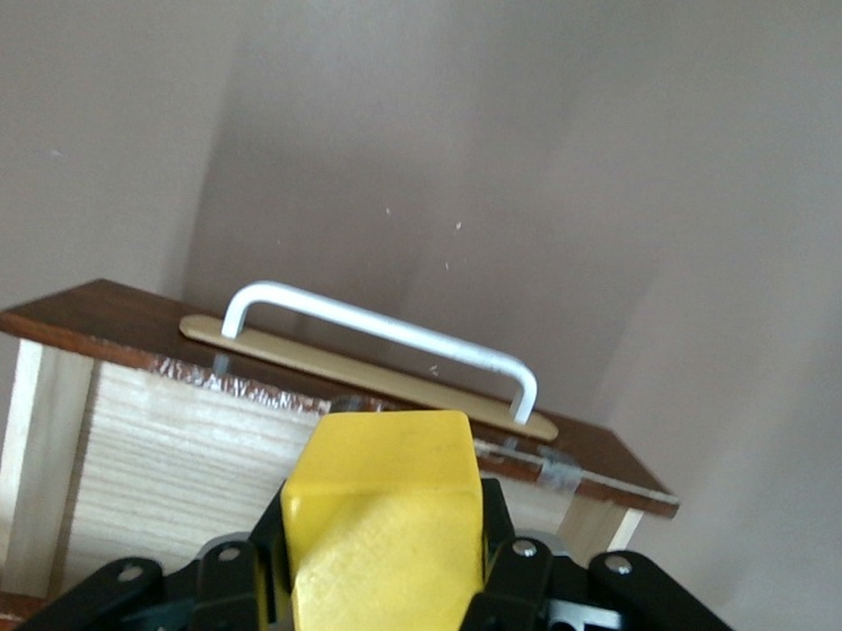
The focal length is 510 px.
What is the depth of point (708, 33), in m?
0.36
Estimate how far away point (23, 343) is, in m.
0.22
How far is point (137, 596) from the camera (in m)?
0.10
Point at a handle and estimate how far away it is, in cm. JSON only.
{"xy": [279, 295], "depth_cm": 24.9}
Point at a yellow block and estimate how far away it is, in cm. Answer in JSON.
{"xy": [382, 496], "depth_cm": 12.7}
